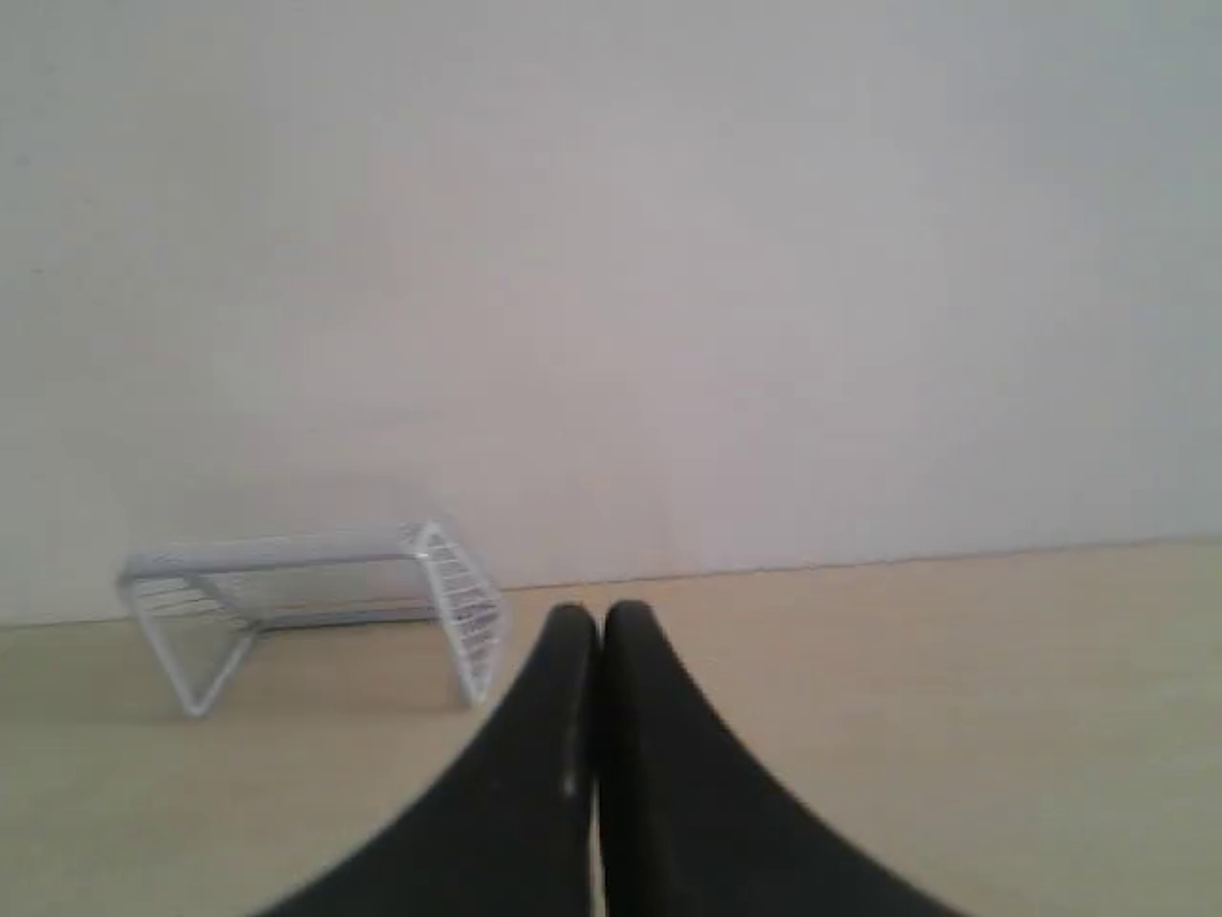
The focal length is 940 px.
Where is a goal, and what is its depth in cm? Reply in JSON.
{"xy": [317, 612], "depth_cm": 69.6}
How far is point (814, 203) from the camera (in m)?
0.528
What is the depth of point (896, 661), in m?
0.577
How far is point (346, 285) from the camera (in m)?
0.582
